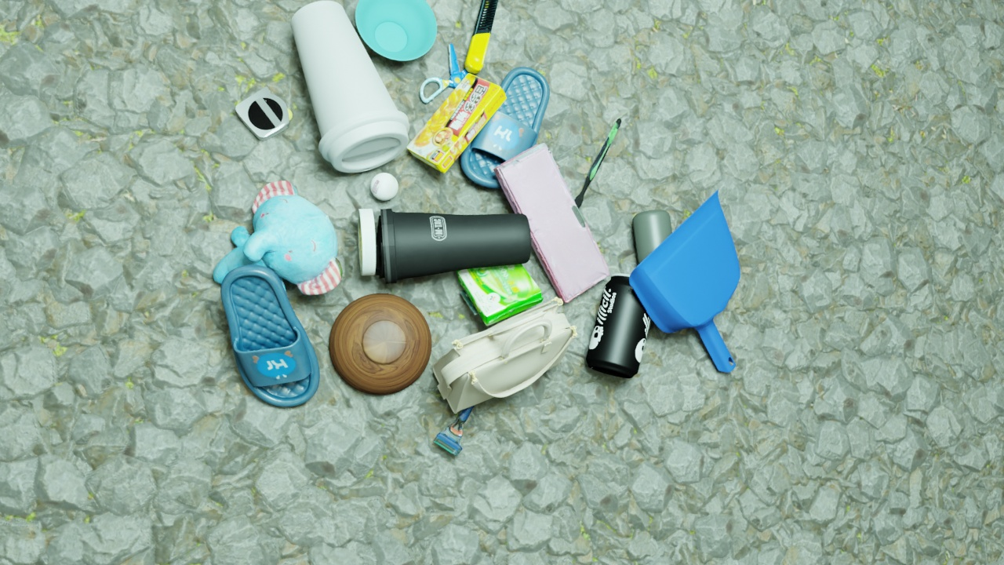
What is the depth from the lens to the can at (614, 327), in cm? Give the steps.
Opposite edges: (628, 277), (600, 372)
Actual span across the view ≈ 15.1 cm
Span in pixels = √((628 - 600)² + (372 - 277)²) = 99 px
Focal length ≈ 720 px
Distance = focal length · actual span / span in pixels = 720 · 15.1 / 99 = 109.8 cm
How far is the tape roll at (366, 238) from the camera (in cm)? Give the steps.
Opposite edges: (367, 208), (367, 276)
Actual span across the view ≈ 9.6 cm
Span in pixels = 276 - 208 = 68 px
Distance = focal length · actual span / span in pixels = 720 · 9.6 / 68 = 101.6 cm
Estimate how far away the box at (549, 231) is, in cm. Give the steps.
Opposite edges: (518, 154), (586, 290)
Actual span across the view ≈ 23.1 cm
Span in pixels = √((586 - 518)² + (290 - 154)²) = 152 px
Distance = focal length · actual span / span in pixels = 720 · 23.1 / 152 = 109.4 cm
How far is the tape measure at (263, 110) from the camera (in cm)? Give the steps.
Opposite edges: (246, 126), (284, 101)
Actual span across the view ≈ 6.6 cm
Span in pixels = √((284 - 246)² + (126 - 101)²) = 45 px
Distance = focal length · actual span / span in pixels = 720 · 6.6 / 45 = 105.6 cm
